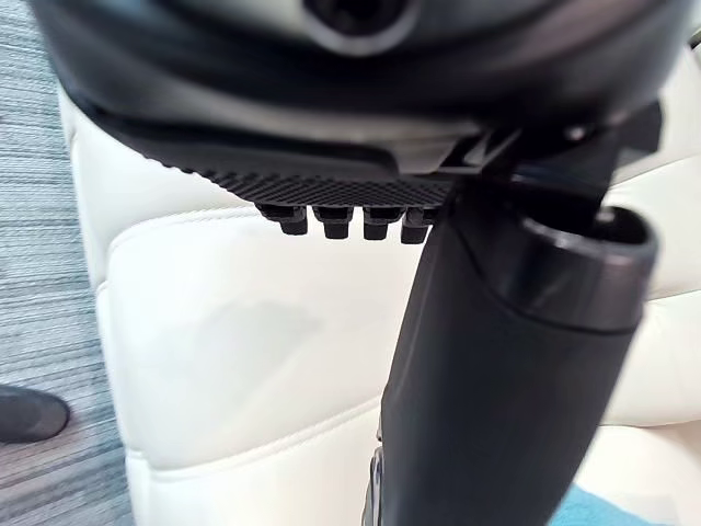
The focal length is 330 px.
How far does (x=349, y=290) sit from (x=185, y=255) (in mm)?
130

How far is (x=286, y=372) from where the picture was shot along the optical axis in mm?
243

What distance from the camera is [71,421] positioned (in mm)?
450

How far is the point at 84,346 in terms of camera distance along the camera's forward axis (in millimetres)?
477

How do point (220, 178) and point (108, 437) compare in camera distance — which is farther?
point (108, 437)

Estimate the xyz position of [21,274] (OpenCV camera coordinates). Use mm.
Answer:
(-483, -11, 452)

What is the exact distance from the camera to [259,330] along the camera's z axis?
0.784ft

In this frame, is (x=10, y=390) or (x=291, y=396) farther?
(x=10, y=390)

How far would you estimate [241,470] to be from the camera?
0.726 ft

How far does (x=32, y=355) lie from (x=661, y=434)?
3.039 feet

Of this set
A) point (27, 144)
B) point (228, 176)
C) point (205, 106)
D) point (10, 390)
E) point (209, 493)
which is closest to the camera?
point (205, 106)

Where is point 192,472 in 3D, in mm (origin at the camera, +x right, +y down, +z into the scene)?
(-114, 127, 217)

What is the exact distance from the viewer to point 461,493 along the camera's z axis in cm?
6.0

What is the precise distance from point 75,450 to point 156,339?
391 mm

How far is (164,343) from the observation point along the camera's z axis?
0.732 ft

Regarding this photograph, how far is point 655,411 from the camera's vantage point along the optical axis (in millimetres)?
490

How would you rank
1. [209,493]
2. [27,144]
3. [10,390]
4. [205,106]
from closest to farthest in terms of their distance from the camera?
[205,106]
[209,493]
[10,390]
[27,144]

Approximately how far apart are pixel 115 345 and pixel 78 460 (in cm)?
36.3

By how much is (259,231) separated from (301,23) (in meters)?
0.230

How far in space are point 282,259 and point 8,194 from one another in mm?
509

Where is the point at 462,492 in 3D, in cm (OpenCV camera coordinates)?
(1.8, 3.9, 6.0)

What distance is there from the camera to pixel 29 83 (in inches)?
19.94

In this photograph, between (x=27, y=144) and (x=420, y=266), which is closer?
(x=420, y=266)
